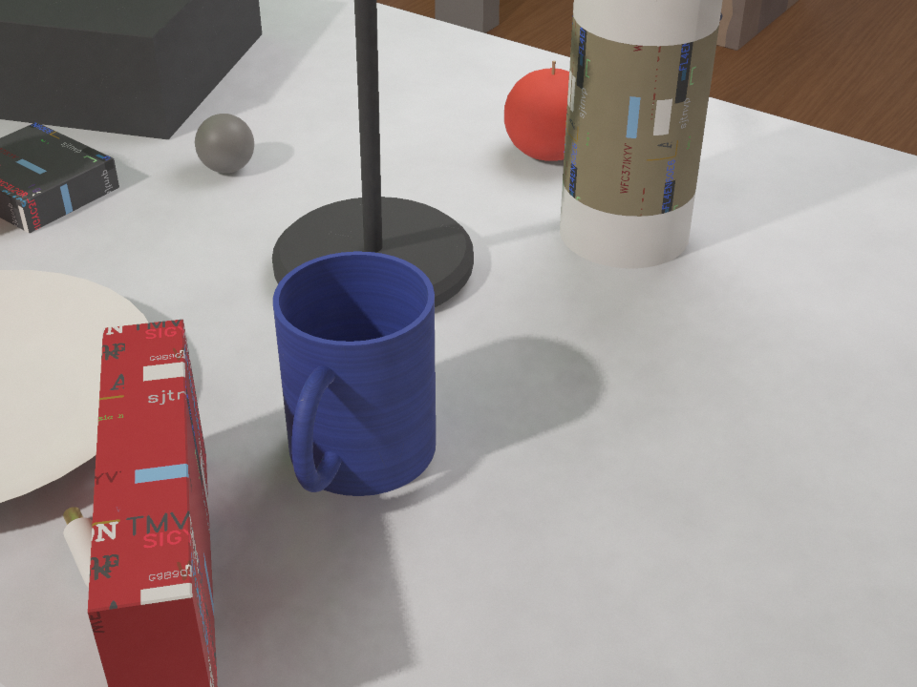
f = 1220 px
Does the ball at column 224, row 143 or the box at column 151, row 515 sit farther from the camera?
The ball.

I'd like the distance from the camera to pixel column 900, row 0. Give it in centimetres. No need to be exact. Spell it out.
Three hundred thirty-four centimetres.

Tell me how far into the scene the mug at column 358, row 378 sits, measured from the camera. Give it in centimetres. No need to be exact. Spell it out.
Fifty-eight centimetres.

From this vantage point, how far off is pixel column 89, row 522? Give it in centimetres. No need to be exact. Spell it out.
Sixty centimetres.

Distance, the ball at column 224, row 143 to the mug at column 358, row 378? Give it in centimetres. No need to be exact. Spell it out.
Thirty-four centimetres.

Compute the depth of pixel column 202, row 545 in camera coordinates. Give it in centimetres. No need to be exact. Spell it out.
Fifty-five centimetres.

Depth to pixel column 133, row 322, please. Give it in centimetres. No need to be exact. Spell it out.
Seventy-two centimetres.

